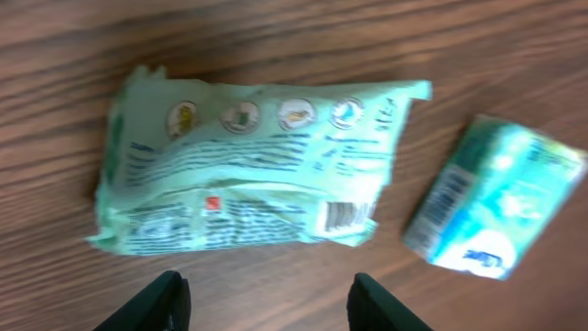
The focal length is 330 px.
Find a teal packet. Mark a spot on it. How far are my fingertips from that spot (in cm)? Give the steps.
Where the fingertips would meet: pixel (259, 290), depth ≈ 9.5 cm
Teal packet: pixel (512, 173), depth ≈ 14.7 cm
Ahead = object depth − fingertip depth = 14.7 − 9.5 = 5.2 cm
Right of the fingertips ≈ 11.3 cm
Down from the fingertips ≈ -3.3 cm
Total distance = √(ahead² + right² + down²) = √(5.2² + 11.3² + (-3.3)²) = 12.9 cm
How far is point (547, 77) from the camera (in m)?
0.165
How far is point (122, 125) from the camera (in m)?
0.114
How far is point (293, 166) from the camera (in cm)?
12.0
